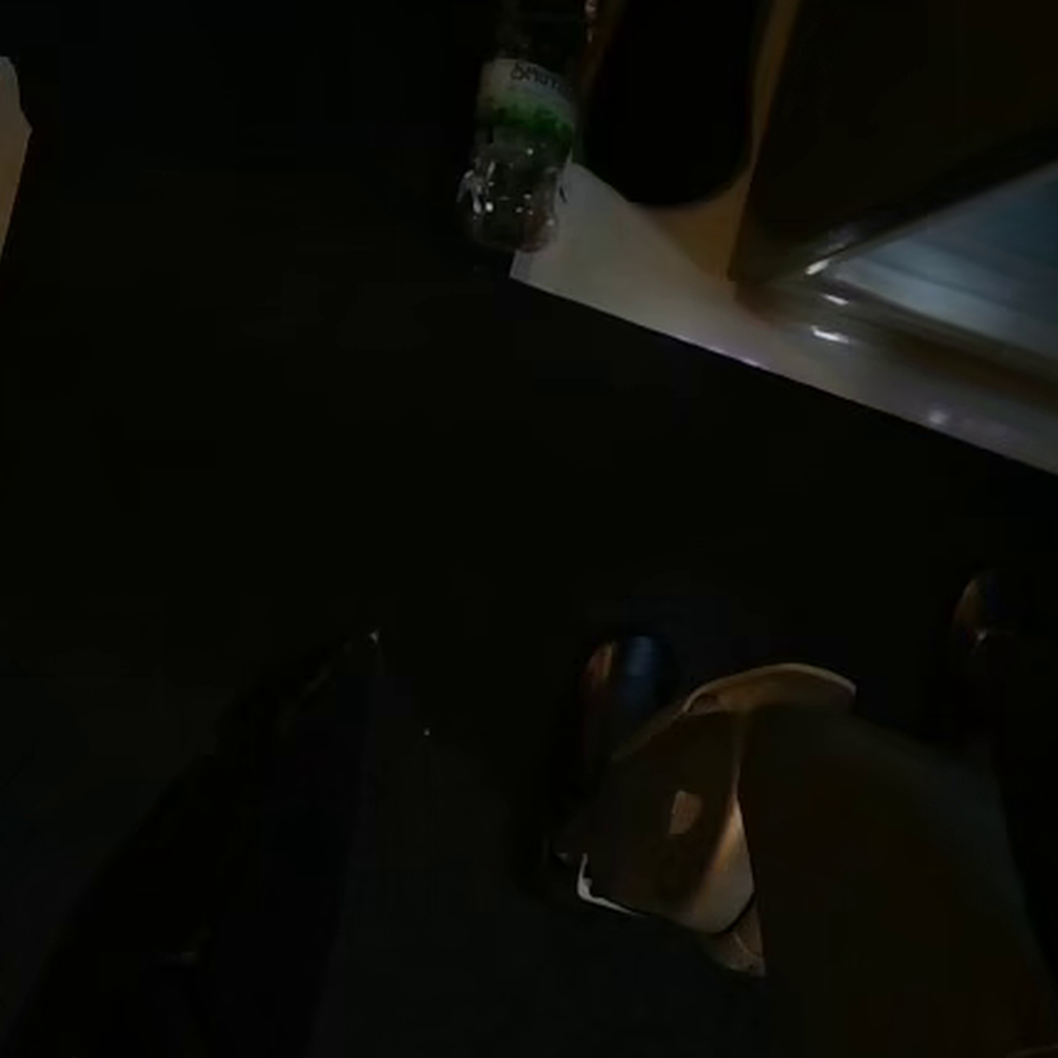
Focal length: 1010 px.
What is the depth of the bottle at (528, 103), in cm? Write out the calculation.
Actual size ≈ 4.8 cm
Opposite edges: (480, 95), (575, 112)
Size in the image = √((575 − 480)² + (112 − 95)²) = 97 px
Depth = focal length × actual size ÷ size in the image = 1010 × 4.8 ÷ 97 = 50.0 cm
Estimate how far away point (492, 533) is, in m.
0.594
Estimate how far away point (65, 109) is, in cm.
49.8
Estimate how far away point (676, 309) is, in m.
0.593
